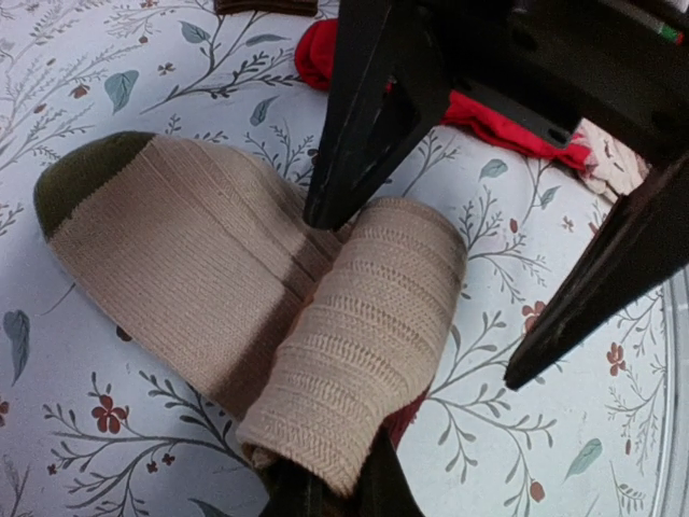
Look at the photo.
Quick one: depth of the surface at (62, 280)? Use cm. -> 11.2 cm
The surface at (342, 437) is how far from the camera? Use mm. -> 70 mm
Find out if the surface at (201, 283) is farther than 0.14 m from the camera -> no
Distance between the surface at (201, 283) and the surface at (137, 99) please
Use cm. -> 11.2 cm
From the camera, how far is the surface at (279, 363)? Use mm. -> 89 mm
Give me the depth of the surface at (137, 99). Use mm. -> 153 mm
